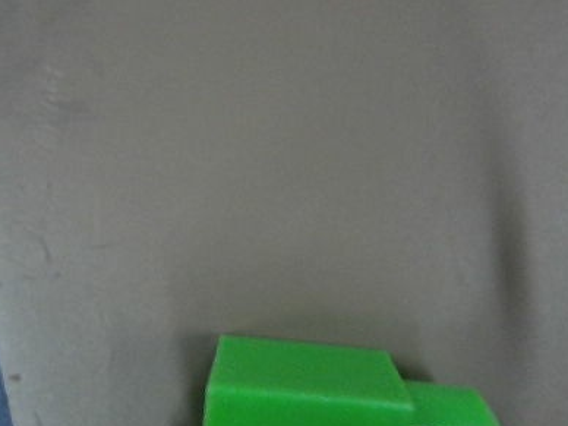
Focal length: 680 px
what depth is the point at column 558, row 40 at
14.5 centimetres.
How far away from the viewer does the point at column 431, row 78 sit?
14.5 centimetres.
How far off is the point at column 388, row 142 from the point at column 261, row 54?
3.3 centimetres.
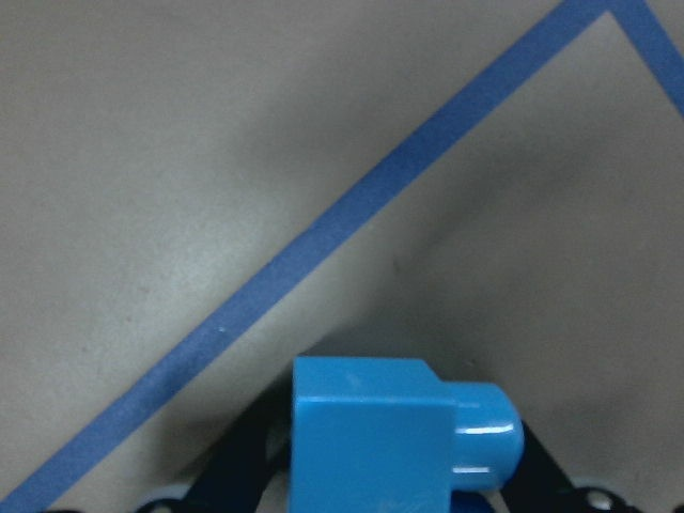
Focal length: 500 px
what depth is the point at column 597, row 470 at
15.4 centimetres.
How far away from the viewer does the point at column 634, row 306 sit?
14.8 centimetres.
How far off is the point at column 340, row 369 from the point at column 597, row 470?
9.1 centimetres.
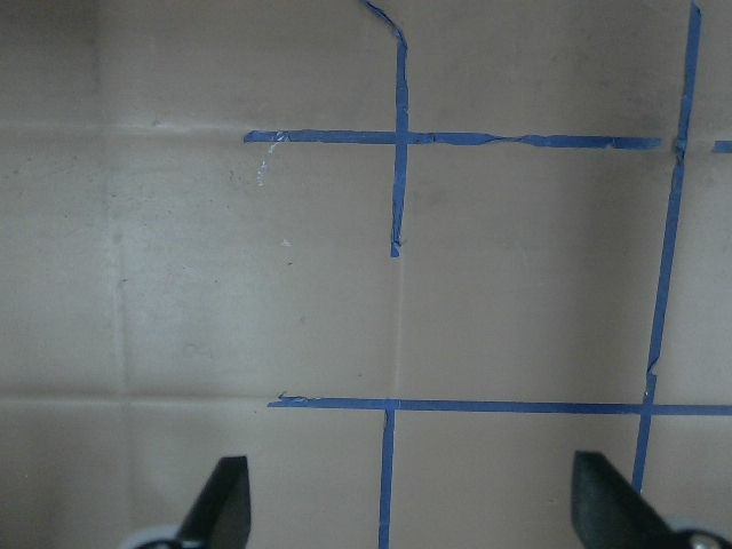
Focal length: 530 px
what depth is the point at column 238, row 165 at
45.4 centimetres.
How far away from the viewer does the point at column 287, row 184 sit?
45.7 centimetres.
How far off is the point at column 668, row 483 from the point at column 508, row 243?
28.7 centimetres.
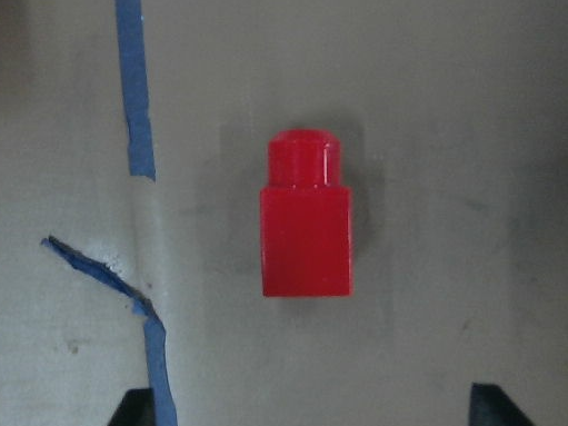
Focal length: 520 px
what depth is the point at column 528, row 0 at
19.8 centimetres.
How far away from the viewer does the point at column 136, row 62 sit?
20.0 centimetres.
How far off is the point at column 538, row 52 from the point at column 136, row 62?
15.5 centimetres.
